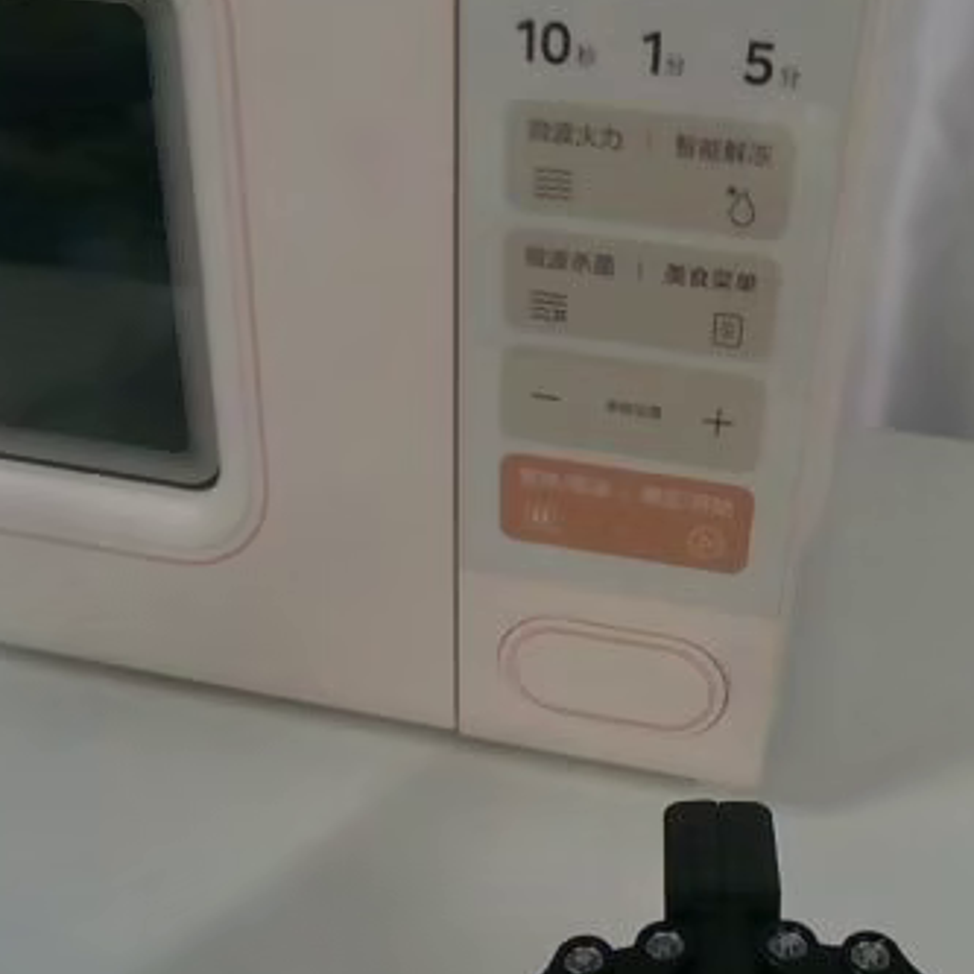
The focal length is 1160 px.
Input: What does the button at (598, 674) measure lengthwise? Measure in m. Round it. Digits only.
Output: 0.06
